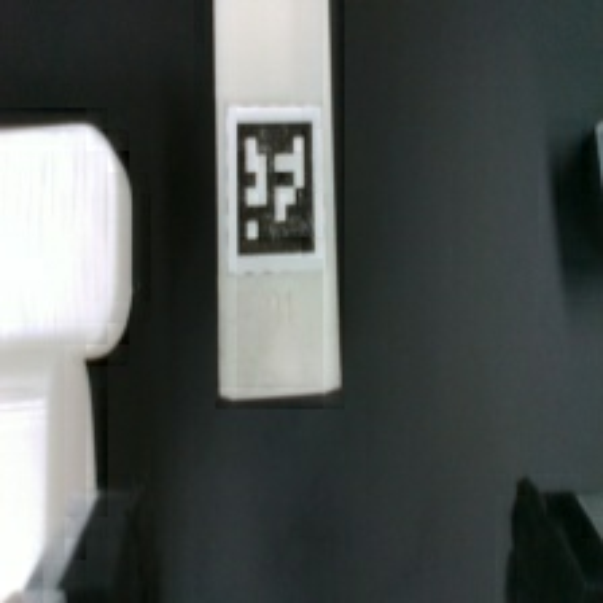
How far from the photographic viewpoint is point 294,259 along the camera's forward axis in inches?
4.26

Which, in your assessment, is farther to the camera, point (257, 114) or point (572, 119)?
point (572, 119)

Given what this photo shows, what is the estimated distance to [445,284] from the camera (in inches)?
5.60

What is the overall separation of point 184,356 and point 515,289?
0.360ft

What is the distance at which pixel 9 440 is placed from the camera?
0.325ft

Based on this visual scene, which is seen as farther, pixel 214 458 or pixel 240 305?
pixel 214 458

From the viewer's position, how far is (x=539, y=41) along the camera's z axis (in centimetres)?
15.3

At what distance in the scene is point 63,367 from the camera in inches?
4.29

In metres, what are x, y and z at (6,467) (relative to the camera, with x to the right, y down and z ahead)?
(-0.069, 0.022, 0.098)

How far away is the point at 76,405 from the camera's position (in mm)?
115

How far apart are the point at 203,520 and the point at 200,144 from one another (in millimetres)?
68

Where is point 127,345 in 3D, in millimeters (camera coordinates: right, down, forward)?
(-55, 9, 133)

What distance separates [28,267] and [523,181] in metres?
0.153

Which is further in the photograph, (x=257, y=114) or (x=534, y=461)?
(x=534, y=461)

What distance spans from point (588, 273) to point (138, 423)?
15.1 centimetres

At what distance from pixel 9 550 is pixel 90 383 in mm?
39

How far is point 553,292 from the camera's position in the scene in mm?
144

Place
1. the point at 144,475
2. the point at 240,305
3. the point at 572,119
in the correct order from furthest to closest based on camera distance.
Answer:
the point at 572,119
the point at 144,475
the point at 240,305

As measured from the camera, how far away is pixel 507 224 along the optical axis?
0.146 metres

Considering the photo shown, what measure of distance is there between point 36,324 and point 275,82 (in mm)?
72

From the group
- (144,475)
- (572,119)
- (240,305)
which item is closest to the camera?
(240,305)

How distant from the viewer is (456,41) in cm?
15.0

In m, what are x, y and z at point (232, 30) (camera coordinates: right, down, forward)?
(-0.019, -0.040, 0.113)
